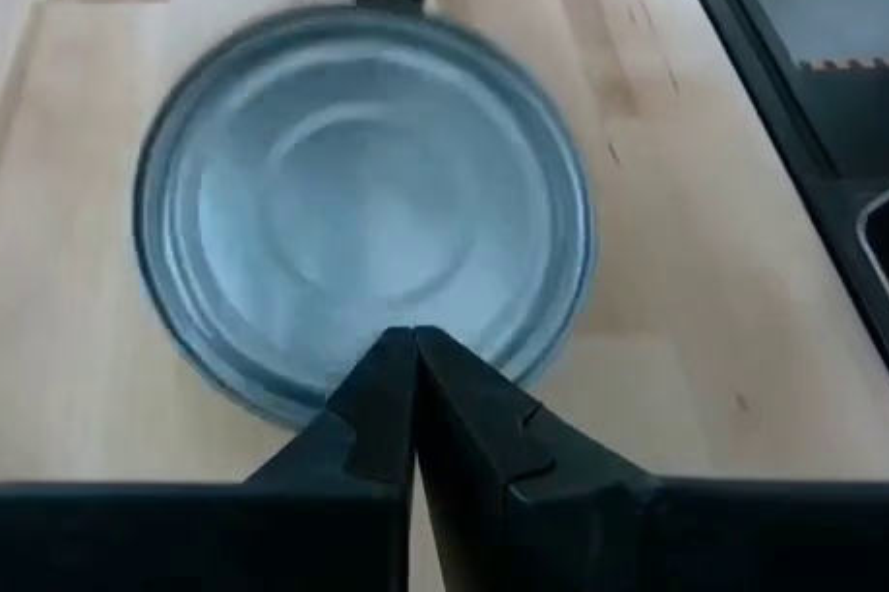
| Cam-frame fingertip up/down to face the silver tin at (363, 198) | up |
